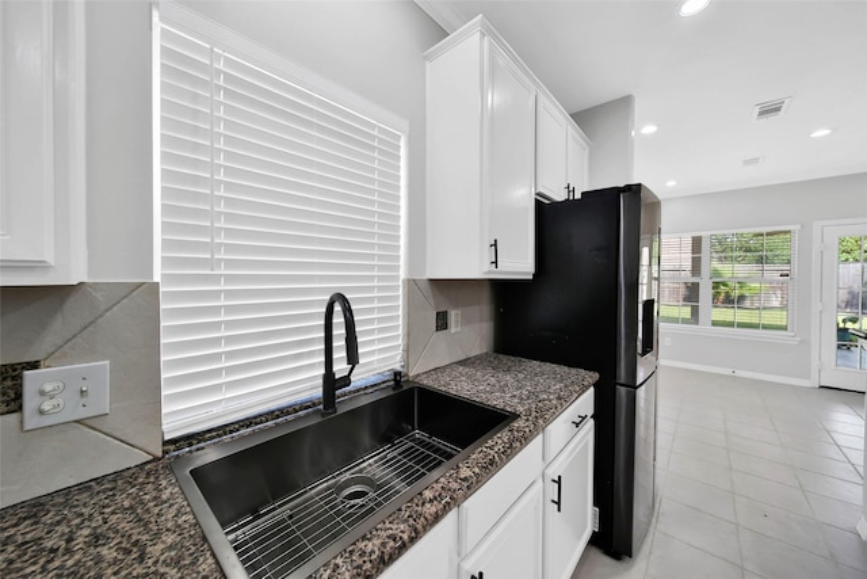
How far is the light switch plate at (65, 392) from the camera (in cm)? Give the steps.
Endpoints: (22, 401), (110, 390)
True size ≈ 19.0 cm
Apparent size = sqrt((110 - 22)^2 + (401 - 390)^2) = 89 px
Focal length ≈ 320 px
Depth = focal length * true size / apparent size = 320 * 19.0 / 89 = 68.3 cm
